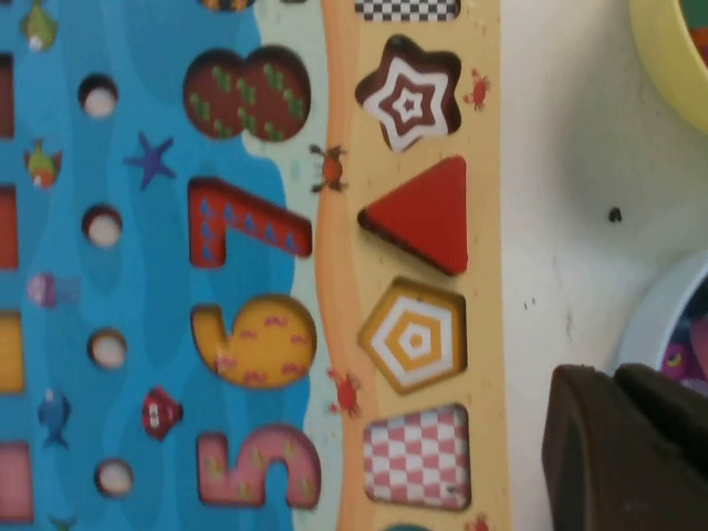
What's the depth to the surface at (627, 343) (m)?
0.212m.
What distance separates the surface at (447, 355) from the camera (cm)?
That's 21.7cm.
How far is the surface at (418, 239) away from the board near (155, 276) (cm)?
approx 8.2cm
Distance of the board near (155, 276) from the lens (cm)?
About 20.9cm.
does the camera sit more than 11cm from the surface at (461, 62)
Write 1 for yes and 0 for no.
1
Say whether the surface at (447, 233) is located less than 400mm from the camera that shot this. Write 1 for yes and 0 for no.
1
